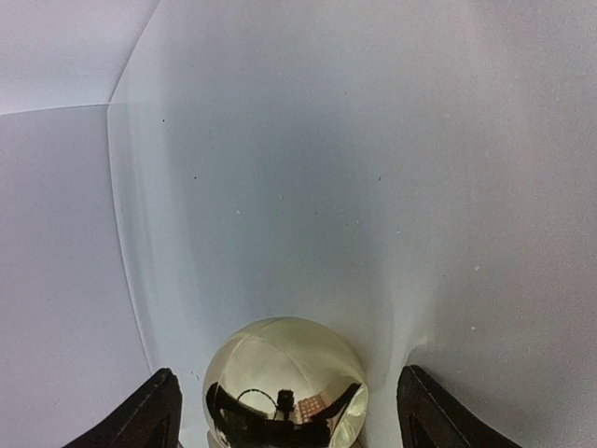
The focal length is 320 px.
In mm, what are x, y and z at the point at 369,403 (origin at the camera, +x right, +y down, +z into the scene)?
(30, 69, 109)

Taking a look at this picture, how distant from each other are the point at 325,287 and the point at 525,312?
0.238ft

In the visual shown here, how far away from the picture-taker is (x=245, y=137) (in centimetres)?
14.5

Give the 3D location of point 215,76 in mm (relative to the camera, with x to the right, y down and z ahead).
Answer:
(-43, -83, 162)

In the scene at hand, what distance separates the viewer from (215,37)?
0.515 ft

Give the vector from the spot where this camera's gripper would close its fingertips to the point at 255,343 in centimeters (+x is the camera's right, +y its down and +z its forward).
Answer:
(-1.1, -1.5, 0.1)

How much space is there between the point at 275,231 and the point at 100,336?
58.5cm

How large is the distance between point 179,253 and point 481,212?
0.762 ft

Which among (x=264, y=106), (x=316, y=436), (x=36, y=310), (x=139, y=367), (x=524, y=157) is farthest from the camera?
(x=139, y=367)

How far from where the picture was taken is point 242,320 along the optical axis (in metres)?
0.181

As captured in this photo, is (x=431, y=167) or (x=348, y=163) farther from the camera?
(x=348, y=163)

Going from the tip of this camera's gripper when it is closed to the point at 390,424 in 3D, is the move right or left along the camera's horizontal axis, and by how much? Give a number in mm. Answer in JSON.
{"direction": "right", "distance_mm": 38}

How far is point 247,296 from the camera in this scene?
6.67 inches

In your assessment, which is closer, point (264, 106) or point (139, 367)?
point (264, 106)

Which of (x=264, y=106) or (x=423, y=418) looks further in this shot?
(x=264, y=106)

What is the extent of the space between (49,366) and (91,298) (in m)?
0.173

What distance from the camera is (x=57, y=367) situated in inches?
18.46

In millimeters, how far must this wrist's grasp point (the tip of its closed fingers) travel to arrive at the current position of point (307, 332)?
19

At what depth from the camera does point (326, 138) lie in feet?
0.348

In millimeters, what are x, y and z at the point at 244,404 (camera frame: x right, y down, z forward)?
(-14, 53, 85)

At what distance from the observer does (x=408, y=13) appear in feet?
0.238

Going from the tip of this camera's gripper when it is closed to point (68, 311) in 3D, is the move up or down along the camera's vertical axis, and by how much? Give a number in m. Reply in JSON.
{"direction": "down", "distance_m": 0.113}

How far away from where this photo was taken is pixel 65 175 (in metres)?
0.490

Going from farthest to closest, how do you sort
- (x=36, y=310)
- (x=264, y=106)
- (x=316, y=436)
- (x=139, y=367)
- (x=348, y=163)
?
(x=139, y=367) → (x=36, y=310) → (x=264, y=106) → (x=348, y=163) → (x=316, y=436)

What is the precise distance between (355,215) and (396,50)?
0.053m

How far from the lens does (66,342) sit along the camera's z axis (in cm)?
48.7

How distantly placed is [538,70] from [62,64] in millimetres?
499
